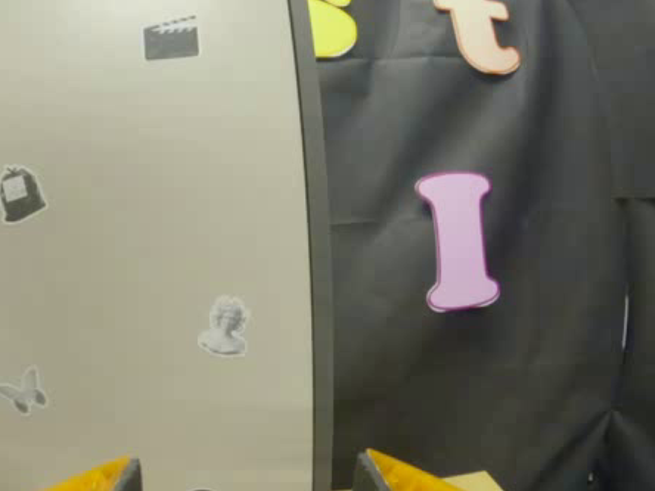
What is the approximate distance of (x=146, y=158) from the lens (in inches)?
11.07

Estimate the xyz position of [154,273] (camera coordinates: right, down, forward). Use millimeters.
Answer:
(-109, 19, 285)

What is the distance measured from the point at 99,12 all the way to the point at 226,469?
384 millimetres

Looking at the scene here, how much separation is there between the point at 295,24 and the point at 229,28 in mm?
45

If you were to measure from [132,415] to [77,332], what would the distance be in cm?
7.6

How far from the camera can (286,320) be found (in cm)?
30.3

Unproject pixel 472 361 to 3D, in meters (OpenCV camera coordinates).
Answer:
(0.242, 0.206, 0.728)

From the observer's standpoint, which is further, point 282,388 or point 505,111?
point 505,111

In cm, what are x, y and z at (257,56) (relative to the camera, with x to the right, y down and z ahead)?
(-4.1, -14.3, 29.1)

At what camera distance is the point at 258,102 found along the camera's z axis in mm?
292

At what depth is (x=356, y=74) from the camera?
2.452ft

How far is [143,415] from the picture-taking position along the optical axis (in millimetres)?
287

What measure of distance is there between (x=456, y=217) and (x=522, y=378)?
32.6cm

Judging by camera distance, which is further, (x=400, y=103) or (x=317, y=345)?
(x=400, y=103)

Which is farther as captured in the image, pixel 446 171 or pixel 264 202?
pixel 446 171

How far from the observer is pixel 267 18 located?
290 mm

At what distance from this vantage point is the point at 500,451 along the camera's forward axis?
72.9 cm

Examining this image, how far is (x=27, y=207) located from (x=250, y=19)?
20.9 cm

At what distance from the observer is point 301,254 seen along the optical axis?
302 millimetres

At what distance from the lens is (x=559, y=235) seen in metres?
0.76

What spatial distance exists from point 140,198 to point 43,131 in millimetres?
89
